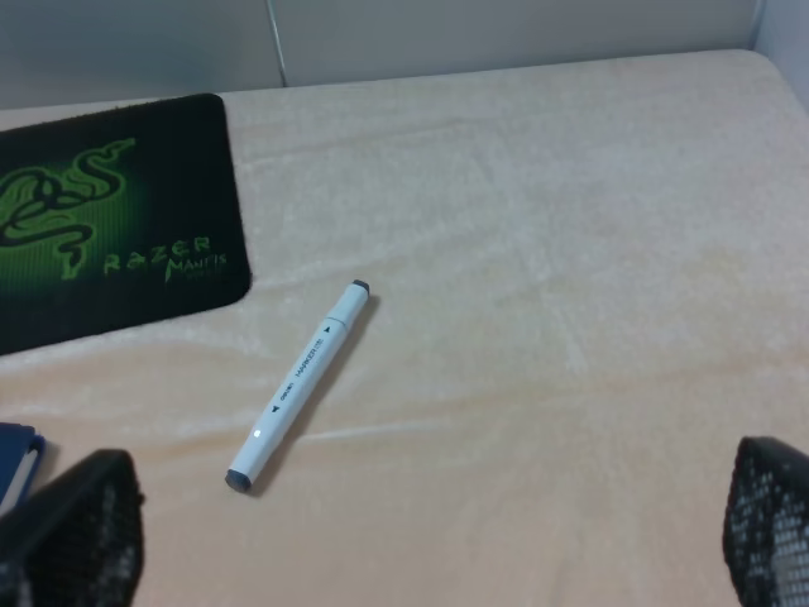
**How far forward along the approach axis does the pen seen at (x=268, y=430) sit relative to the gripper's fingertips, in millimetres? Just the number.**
252

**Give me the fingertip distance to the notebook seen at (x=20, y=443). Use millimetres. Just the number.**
360

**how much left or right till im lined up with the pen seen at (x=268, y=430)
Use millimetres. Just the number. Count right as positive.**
-75

